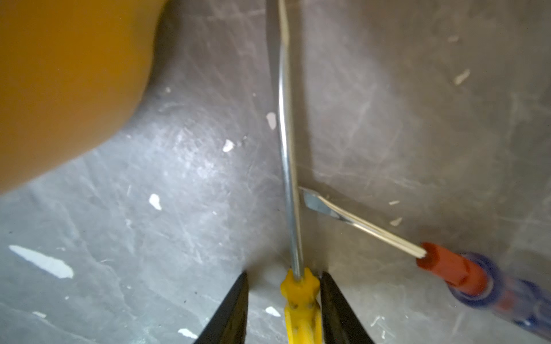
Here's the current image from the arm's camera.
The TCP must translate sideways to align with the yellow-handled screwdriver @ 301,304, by 1.0 cm right.
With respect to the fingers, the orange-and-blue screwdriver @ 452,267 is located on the right.
